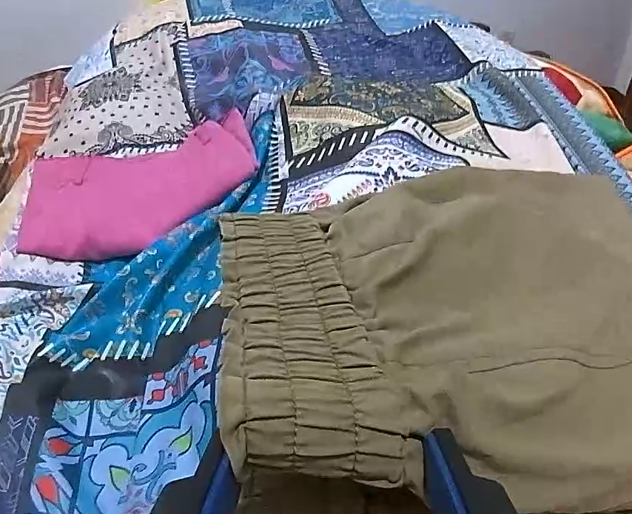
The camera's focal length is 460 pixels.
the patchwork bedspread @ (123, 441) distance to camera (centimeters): 24.0
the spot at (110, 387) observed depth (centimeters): 27.1
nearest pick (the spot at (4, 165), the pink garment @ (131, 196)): pink garment @ (131, 196)
